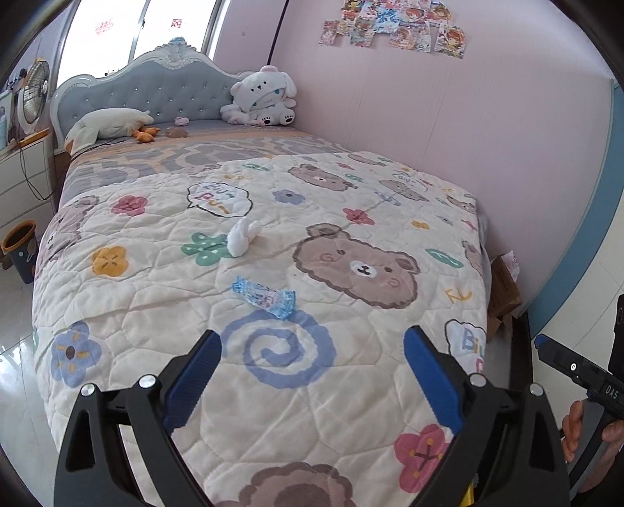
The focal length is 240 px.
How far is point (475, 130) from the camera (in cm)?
109.5
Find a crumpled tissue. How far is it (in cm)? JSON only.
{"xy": [243, 236], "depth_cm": 33.4}
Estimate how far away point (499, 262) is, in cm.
107.5
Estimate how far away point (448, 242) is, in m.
0.600
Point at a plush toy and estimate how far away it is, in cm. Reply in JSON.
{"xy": [262, 98], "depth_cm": 166.5}
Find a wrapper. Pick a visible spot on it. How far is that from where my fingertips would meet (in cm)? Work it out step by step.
Where the fingertips would meet: at (311, 328), depth: about 13.1 cm
Wrapper: at (264, 297), depth: about 29.5 cm
Forward = object depth - fingertip depth = 29.5 - 13.1 = 16.4 cm
Right of the fingertips: about -5.9 cm
Down from the fingertips: about 0.5 cm
Distance = sqrt(forward^2 + right^2 + down^2) = sqrt(16.4^2 + (-5.9)^2 + 0.5^2) = 17.4 cm
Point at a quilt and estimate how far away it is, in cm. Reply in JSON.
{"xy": [351, 390], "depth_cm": 21.6}
